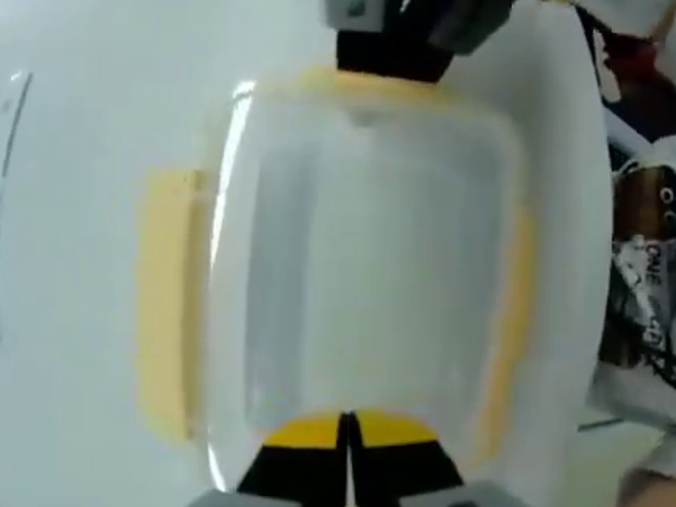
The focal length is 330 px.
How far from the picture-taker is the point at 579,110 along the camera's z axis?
0.200 m

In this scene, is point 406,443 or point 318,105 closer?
point 406,443

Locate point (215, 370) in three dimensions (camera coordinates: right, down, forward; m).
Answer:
(-0.082, 0.077, 0.199)

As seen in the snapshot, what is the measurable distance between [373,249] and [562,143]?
17.1cm

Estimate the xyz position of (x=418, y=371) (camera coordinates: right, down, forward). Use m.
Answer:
(0.052, 0.076, 0.200)

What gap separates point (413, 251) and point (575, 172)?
0.148 m

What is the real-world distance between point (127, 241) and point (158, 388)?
0.107 metres

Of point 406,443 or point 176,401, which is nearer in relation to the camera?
point 406,443

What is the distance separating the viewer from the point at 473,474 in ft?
0.656

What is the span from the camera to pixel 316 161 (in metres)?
0.199

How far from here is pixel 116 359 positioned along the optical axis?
0.199m

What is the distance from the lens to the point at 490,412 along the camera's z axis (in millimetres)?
200

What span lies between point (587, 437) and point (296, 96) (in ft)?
1.283

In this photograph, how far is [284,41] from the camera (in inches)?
7.78

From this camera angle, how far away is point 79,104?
0.197 m

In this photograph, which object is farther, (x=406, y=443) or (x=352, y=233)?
(x=352, y=233)

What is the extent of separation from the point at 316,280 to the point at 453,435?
0.148m

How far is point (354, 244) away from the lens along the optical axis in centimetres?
19.9

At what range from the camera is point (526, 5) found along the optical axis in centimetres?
19.9

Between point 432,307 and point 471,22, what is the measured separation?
0.161 meters

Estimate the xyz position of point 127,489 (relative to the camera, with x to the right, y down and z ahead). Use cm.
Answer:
(-19.7, 21.7, 19.9)
